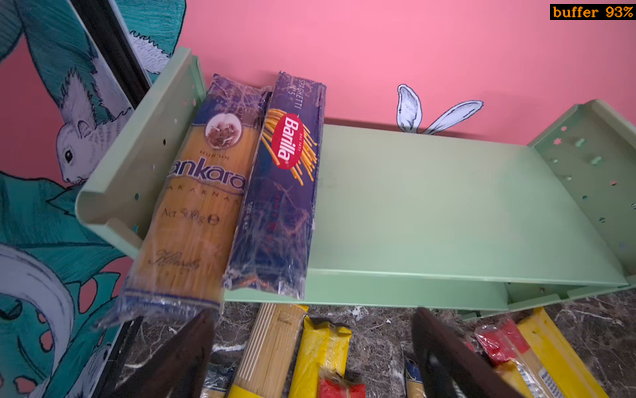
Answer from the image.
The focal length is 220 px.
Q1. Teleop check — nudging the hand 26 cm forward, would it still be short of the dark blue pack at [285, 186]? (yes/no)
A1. no

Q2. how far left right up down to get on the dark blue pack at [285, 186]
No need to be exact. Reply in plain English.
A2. Go 2 cm left and 0 cm up.

